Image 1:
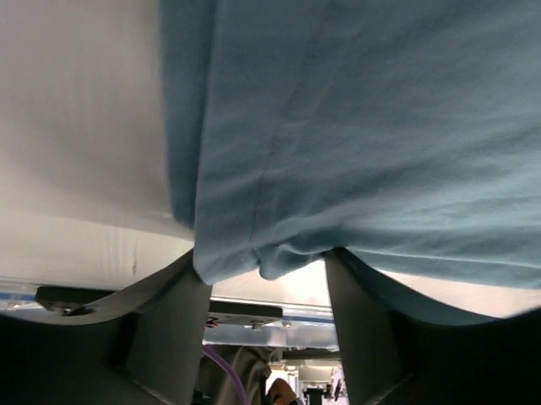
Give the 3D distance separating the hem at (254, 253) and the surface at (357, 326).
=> roughly 5 cm
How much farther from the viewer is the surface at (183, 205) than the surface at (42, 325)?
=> roughly 7 cm
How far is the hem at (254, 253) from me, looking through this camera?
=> roughly 13 cm
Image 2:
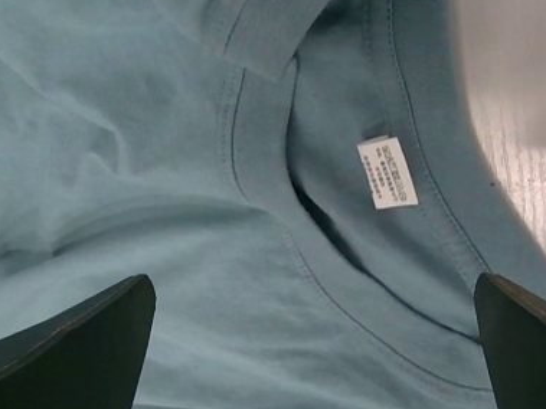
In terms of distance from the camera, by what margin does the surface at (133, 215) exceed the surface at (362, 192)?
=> roughly 6 cm
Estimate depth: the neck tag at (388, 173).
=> roughly 20 cm
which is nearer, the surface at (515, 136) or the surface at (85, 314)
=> the surface at (85, 314)
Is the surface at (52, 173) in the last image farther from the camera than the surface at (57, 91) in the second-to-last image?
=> yep
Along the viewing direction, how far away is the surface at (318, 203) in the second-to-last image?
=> roughly 10 cm
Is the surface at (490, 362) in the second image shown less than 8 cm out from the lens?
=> nope
